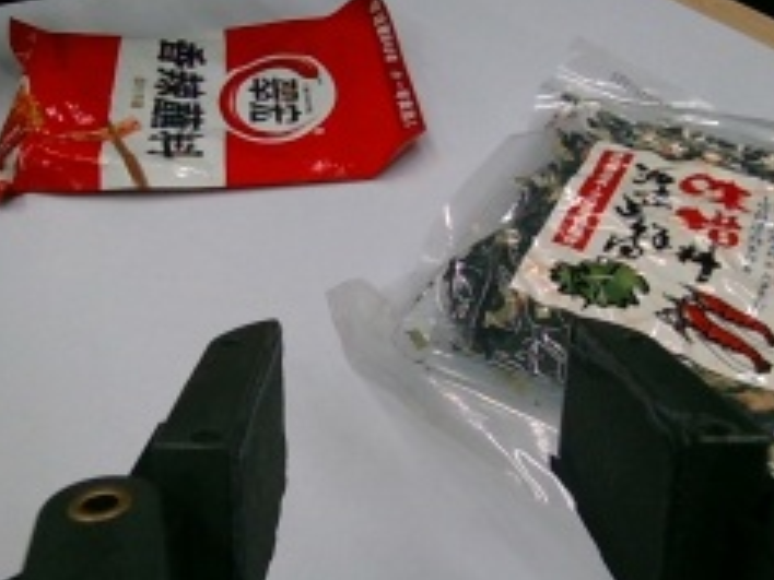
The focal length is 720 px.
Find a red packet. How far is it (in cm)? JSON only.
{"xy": [264, 103], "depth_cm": 38.5}
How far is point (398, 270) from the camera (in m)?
0.300
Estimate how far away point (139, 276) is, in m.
0.300
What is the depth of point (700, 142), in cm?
33.6
